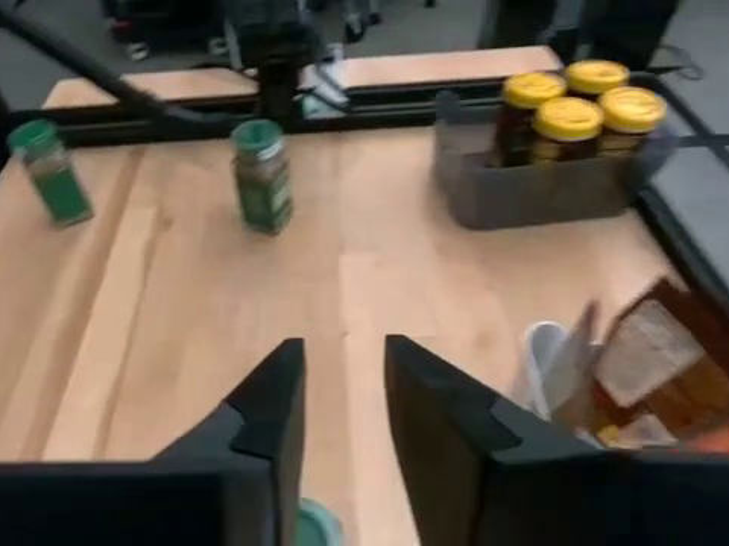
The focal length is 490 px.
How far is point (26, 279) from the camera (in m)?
0.497
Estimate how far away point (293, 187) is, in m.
0.560
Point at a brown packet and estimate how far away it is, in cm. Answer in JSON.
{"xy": [682, 385], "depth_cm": 28.0}
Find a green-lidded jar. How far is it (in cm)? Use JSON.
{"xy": [261, 172], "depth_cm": 45.1}
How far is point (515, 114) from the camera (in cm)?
46.0
